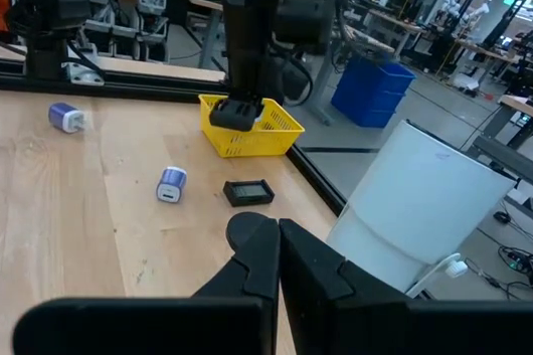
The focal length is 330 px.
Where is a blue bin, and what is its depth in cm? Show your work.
Pixel: (374, 83)
Endpoints: (352, 119), (384, 64)
Apparent span = sqrt((384 - 352)^2 + (119 - 64)^2) = 64 px
True span: about 53.4 cm
Depth = focal length * true span / apparent span = 330 * 53.4 / 64 = 275.3 cm
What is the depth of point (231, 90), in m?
0.45
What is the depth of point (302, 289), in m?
0.07
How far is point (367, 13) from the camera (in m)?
4.53
